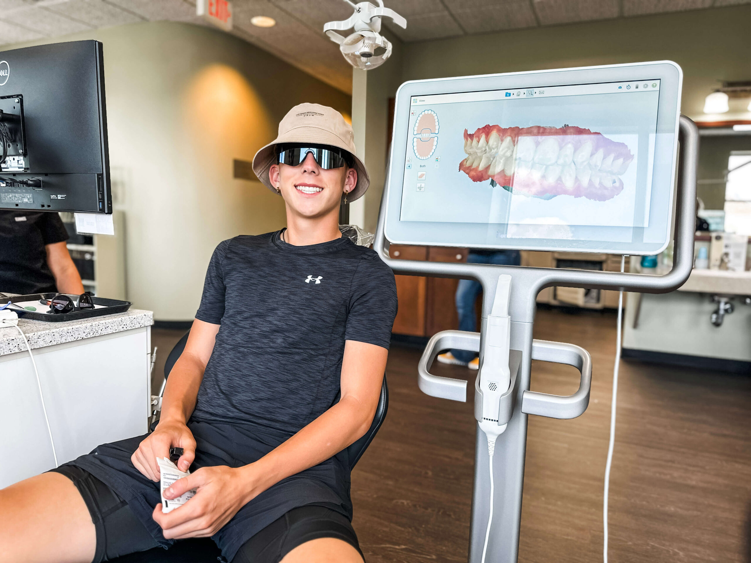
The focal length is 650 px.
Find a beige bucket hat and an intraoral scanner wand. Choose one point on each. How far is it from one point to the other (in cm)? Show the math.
Beige bucket hat: at (316, 133), depth ≈ 165.7 cm
Intraoral scanner wand: at (495, 357), depth ≈ 126.8 cm
Difference in the image plane ≈ 64.9 cm
Depth difference = 165.7 − 126.8 = 38.9 cm
Straight-line distance = √(difference in the image plane² + depth difference²) = √(64.9² + 38.9²) = 75.7 cm
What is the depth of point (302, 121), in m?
1.69
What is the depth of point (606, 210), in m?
1.28
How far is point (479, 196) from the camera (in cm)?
137.6
